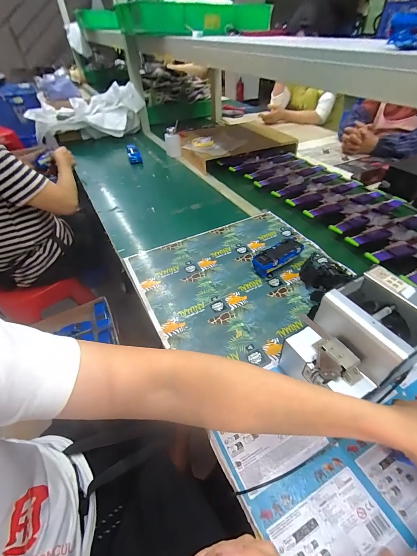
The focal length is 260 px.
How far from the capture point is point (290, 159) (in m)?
1.10

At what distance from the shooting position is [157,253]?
0.70 metres

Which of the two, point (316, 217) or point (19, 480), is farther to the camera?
point (316, 217)

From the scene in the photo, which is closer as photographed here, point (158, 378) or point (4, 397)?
point (4, 397)

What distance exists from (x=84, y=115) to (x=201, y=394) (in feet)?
5.21

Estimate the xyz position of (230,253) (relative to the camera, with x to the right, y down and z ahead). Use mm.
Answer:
(61, -57, 672)

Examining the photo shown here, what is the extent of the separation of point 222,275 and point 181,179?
1.980 ft

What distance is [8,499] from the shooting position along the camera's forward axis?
247 millimetres

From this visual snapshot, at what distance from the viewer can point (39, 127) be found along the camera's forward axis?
1404mm

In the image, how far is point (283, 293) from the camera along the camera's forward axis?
0.56m

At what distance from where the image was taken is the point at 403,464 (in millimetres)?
302

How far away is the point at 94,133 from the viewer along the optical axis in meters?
1.44

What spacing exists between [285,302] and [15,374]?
0.46 m

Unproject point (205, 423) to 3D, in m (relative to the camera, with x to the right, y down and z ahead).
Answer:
(-0.002, 0.158, 0.262)

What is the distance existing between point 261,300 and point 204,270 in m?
0.17

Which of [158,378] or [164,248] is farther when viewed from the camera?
[164,248]

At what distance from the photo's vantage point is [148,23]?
3.828 ft

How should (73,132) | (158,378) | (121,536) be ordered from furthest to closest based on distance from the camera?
(73,132)
(121,536)
(158,378)

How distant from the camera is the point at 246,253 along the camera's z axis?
2.197 ft

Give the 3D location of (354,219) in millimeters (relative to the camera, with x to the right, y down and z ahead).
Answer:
(413, -159, 713)

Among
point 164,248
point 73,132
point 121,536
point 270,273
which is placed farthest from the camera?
point 73,132

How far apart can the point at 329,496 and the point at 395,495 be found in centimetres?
8.3

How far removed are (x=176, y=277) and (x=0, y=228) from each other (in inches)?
24.77
